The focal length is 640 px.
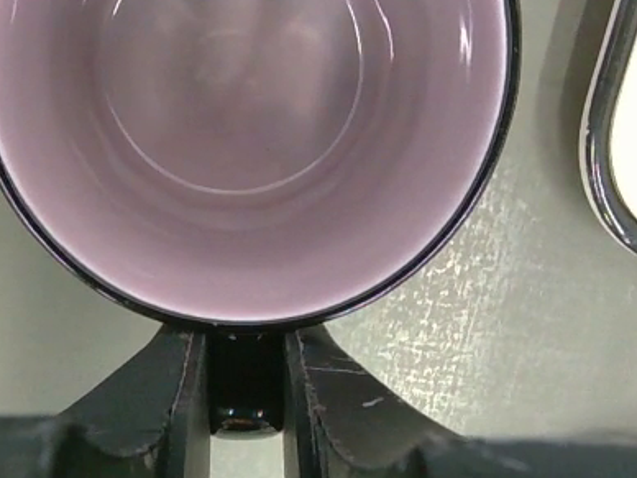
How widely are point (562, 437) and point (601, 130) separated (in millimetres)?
180

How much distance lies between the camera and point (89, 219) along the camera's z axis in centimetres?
10.8

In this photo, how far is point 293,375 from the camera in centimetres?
10.3

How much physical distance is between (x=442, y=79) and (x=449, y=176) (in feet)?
0.060

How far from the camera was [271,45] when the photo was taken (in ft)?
0.441

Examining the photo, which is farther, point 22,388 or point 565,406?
point 565,406

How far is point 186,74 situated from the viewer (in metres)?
0.133

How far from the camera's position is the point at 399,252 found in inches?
4.31

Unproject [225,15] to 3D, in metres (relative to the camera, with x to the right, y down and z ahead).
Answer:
(-0.019, -0.047, 0.131)

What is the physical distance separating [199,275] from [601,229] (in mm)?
150

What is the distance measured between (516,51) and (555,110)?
4.20 inches

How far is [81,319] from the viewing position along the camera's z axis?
0.195 meters

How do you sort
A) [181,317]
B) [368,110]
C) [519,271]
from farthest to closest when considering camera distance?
[519,271] > [368,110] > [181,317]

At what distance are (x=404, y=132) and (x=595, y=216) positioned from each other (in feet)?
0.380

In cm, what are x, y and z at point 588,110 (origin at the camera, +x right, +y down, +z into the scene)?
(7.8, -3.7, 19.4)

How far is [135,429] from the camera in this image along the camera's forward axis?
72 millimetres

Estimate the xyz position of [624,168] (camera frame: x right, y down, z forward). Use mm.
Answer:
(90, -21, 200)

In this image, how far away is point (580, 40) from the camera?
0.646ft

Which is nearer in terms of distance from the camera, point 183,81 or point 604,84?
point 183,81

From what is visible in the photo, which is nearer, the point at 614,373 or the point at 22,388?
the point at 22,388

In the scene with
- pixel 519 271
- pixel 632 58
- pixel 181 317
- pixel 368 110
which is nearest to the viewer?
pixel 181 317

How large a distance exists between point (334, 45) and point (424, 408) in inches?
5.38

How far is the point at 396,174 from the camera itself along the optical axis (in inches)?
4.77
